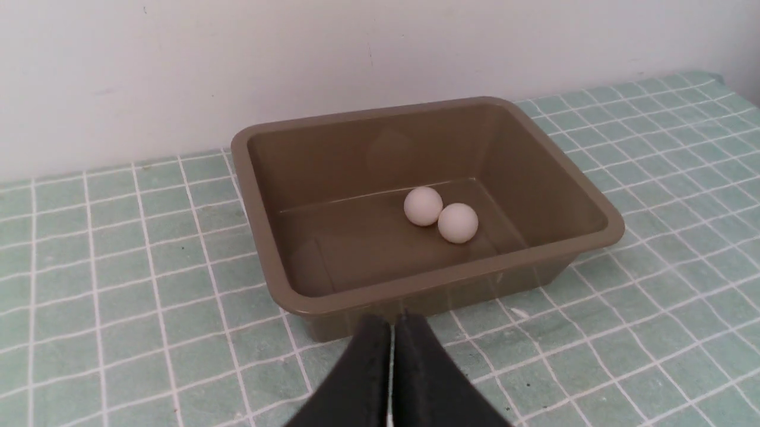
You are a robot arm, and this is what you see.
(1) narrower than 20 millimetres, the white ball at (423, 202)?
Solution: No.
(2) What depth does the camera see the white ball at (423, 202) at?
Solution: 531 millimetres.
